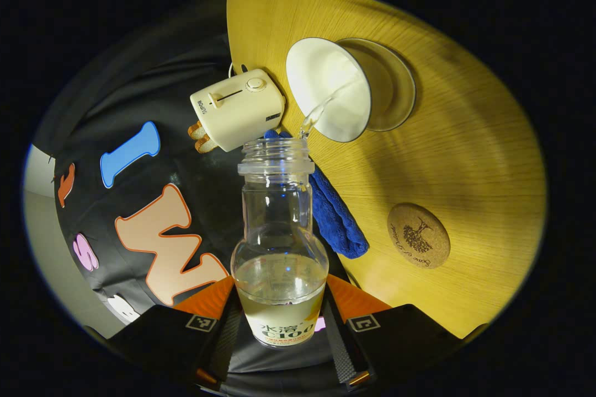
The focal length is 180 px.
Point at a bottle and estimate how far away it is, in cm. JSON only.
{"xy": [280, 258], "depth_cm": 8.7}
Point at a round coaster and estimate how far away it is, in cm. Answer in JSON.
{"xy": [427, 255], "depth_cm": 13.2}
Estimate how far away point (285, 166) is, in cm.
8.1
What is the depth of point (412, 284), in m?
0.210
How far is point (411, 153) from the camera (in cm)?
13.0
